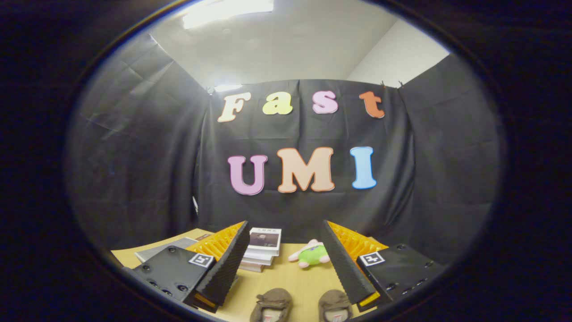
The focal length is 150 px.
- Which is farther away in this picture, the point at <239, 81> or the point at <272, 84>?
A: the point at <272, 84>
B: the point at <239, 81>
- B
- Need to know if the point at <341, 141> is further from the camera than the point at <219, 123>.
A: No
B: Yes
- A
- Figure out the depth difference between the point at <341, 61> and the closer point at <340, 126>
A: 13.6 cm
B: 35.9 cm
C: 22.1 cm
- B
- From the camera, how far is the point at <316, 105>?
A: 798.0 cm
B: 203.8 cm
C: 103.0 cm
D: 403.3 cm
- C
